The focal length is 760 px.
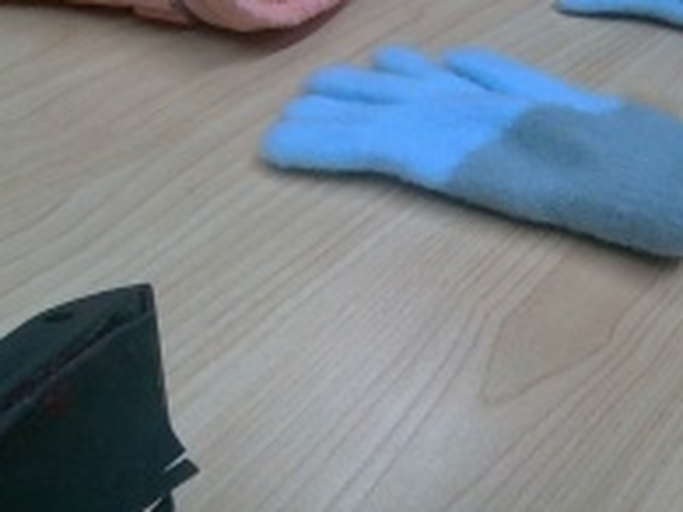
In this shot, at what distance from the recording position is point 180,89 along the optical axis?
0.871ft

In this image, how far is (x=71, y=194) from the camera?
222 millimetres

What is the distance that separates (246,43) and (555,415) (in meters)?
0.194

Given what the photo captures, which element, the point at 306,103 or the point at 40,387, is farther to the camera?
the point at 306,103

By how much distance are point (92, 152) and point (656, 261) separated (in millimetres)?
163

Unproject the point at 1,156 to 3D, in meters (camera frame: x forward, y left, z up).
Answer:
(0.239, 0.096, 0.028)

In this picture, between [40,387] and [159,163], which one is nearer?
[40,387]

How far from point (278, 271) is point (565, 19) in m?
0.178

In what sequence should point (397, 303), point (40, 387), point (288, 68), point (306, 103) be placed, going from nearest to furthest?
point (40, 387) → point (397, 303) → point (306, 103) → point (288, 68)

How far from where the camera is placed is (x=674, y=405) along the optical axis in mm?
149

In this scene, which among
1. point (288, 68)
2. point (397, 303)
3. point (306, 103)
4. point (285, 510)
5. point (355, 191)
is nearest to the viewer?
point (285, 510)

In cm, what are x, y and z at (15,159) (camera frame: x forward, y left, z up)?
(23.8, 9.2, 2.7)

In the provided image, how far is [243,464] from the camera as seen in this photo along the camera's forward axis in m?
0.149

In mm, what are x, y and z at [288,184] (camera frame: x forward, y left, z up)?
(220, 14, 20)

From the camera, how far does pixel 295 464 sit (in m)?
0.147

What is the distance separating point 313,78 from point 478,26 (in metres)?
0.080

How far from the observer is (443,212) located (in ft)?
0.672

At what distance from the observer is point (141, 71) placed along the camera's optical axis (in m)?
0.276

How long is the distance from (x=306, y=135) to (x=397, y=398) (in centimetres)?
9.3

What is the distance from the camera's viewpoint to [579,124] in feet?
0.669

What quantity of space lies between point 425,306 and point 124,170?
10.2 cm

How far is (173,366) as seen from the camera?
170mm
